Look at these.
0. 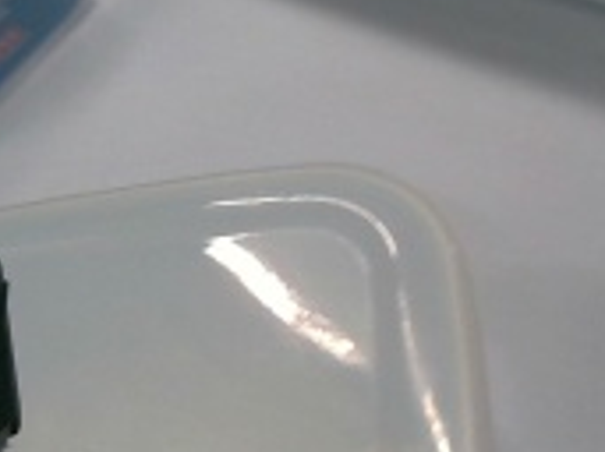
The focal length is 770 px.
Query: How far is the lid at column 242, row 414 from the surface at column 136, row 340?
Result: 1.7 inches
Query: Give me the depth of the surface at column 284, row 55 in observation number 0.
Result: 10.9 inches
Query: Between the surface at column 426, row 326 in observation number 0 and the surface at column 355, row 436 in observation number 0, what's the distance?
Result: 1.3 inches
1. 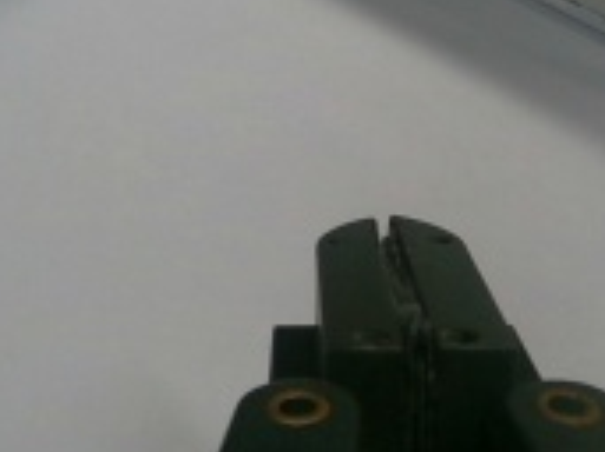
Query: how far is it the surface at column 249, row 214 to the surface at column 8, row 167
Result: 3.0 inches
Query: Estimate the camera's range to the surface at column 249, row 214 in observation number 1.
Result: 8.5 inches
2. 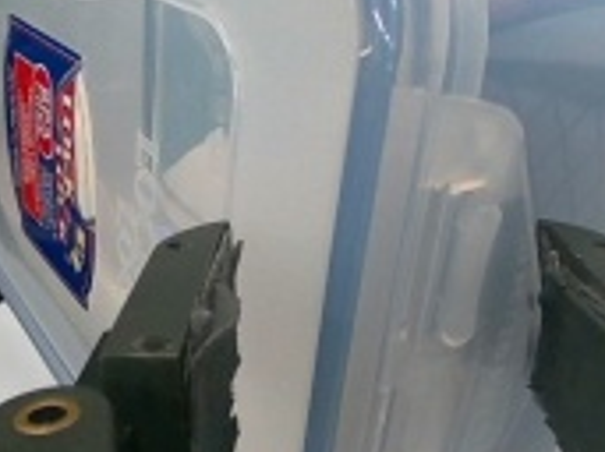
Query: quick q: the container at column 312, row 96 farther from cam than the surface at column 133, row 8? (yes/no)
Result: no
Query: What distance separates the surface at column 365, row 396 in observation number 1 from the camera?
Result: 3.1 inches
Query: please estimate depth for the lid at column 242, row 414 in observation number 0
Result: 7.6 inches
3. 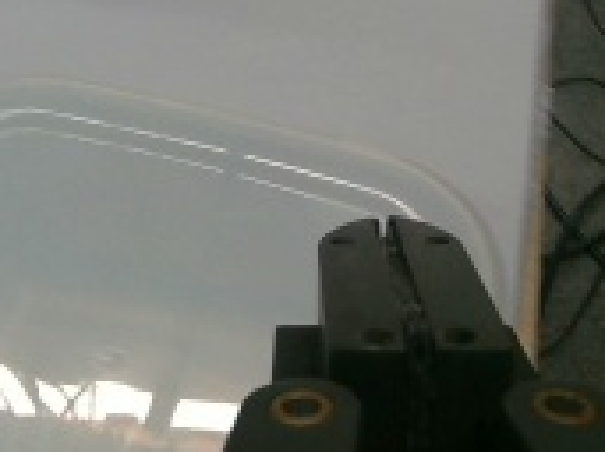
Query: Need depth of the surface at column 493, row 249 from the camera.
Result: 8.7 inches
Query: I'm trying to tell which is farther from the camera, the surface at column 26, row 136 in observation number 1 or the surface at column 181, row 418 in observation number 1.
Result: the surface at column 26, row 136 in observation number 1
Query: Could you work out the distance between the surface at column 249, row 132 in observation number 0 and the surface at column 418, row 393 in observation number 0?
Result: 4.4 inches
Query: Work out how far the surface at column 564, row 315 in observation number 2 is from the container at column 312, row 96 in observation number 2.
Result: 1.5 inches
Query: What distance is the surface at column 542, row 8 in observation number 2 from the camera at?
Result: 3.7 inches
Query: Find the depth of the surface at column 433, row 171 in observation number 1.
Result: 8.6 inches
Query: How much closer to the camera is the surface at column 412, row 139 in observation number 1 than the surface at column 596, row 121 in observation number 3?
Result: 30.3 inches
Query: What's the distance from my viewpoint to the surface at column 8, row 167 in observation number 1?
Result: 9.1 inches
